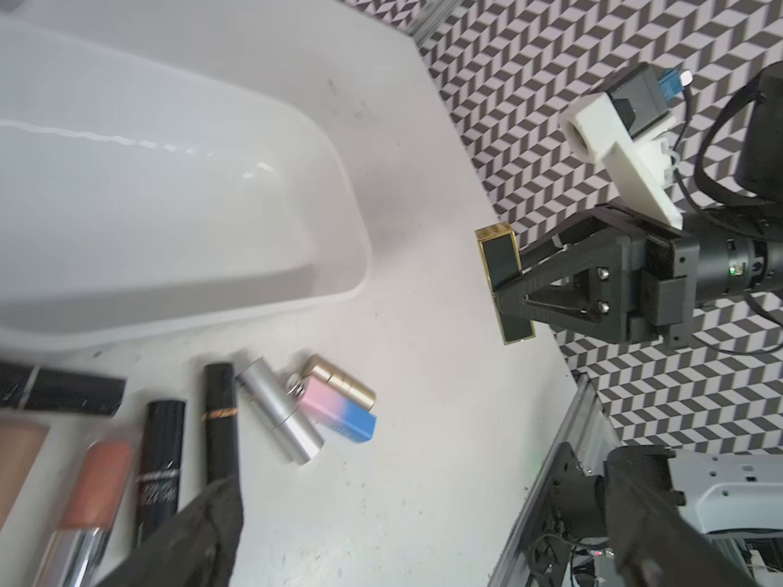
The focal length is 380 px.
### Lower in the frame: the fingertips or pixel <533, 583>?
pixel <533, 583>

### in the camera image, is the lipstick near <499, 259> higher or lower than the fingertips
higher

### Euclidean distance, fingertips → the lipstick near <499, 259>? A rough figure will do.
7 inches

